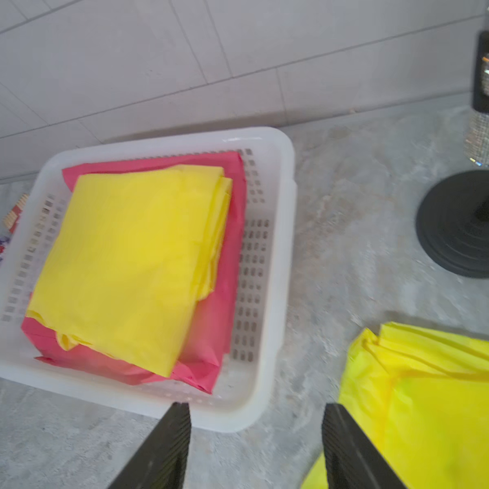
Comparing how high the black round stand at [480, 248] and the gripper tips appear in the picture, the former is higher.
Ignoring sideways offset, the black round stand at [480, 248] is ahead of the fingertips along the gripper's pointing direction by 192 mm.
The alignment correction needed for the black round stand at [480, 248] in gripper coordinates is 226 mm to the right and 32 mm down.
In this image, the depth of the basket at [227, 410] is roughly 218 mm.
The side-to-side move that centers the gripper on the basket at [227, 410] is 25 mm to the left.
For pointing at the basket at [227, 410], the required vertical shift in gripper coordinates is down.
